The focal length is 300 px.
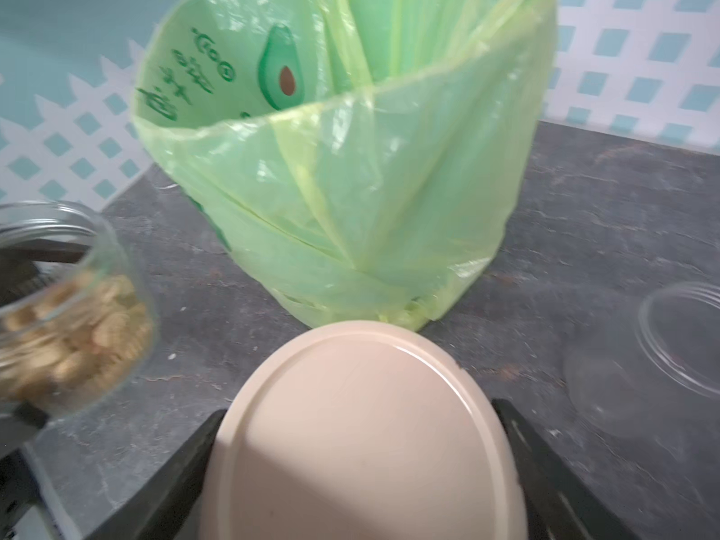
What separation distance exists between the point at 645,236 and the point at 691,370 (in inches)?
9.77

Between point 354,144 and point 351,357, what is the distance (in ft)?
0.255

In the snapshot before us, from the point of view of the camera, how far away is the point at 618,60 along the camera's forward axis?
0.411 metres

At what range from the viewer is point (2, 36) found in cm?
42.1

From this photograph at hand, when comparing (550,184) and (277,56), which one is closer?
(277,56)

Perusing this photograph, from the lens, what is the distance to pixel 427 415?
86mm

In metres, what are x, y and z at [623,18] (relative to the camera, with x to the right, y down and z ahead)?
(0.334, -0.298, 0.382)

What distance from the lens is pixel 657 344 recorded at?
183 mm

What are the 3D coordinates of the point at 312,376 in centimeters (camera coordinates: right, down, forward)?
(-1.5, 3.1, 9.4)

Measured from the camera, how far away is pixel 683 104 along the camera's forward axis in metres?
0.407

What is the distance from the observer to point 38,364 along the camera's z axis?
0.119m

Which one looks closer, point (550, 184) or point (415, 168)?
point (415, 168)

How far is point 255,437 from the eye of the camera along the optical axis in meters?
0.086

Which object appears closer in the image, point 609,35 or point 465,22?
point 465,22

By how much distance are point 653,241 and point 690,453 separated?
0.667 feet

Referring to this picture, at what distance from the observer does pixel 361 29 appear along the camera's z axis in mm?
268

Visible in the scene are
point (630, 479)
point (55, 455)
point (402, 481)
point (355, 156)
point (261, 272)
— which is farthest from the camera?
point (55, 455)

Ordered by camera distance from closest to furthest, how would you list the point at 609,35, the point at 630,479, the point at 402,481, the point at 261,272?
the point at 402,481
the point at 261,272
the point at 630,479
the point at 609,35

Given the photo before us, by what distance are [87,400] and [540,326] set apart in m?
0.363

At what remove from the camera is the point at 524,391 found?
0.294m

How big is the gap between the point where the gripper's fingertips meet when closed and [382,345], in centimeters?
2.7

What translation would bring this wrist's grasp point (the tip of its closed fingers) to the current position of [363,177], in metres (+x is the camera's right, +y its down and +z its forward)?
(0.003, -0.086, 0.035)

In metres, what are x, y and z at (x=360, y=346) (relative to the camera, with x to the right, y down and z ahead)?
(0.000, 0.023, 0.098)

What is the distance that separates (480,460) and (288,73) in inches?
11.69

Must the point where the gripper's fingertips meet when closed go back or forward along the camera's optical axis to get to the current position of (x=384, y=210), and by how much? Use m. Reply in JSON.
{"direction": "forward", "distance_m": 0.053}

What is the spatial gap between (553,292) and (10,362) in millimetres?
412

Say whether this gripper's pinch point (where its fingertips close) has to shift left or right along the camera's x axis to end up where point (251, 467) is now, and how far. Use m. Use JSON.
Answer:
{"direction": "left", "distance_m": 0.028}
